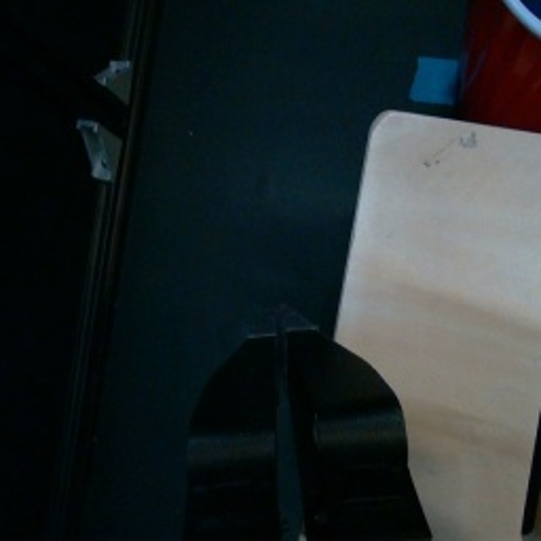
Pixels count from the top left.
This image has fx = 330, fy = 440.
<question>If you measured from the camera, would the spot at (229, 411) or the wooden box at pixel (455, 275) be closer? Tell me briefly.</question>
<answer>The nearer one is the spot at (229, 411).</answer>
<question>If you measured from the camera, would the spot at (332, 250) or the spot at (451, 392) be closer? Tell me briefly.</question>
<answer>The nearer one is the spot at (451, 392).</answer>
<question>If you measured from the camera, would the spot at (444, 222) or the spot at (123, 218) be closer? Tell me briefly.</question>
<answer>The nearer one is the spot at (444, 222).</answer>
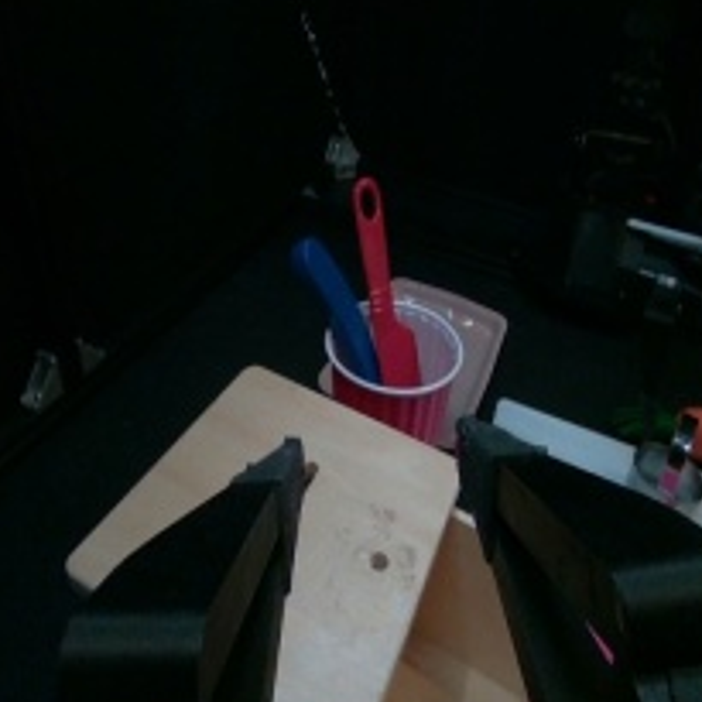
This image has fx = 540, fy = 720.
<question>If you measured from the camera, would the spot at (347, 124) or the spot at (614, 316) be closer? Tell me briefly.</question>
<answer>The nearer one is the spot at (614, 316).</answer>
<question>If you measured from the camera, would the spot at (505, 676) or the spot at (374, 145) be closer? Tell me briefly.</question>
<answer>The nearer one is the spot at (505, 676).</answer>
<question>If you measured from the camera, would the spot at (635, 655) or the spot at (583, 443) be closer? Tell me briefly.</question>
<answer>The nearer one is the spot at (635, 655).</answer>
